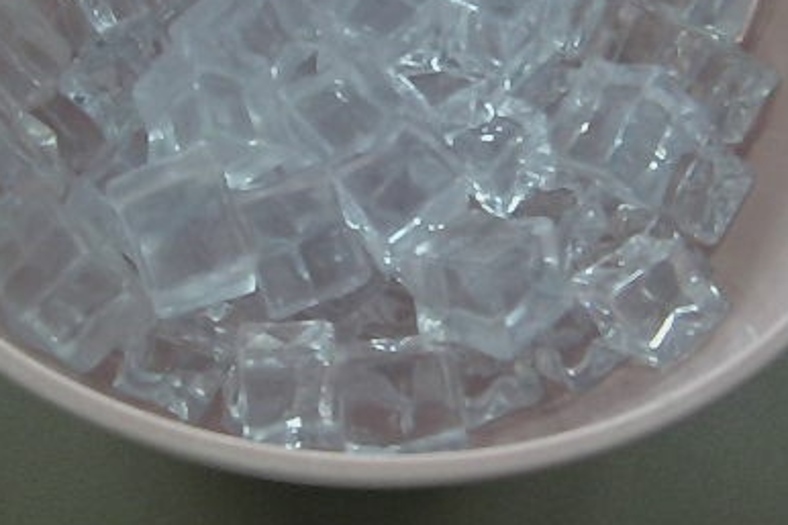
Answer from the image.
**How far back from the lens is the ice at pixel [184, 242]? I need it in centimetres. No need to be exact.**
18

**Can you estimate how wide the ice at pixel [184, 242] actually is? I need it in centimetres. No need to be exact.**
2

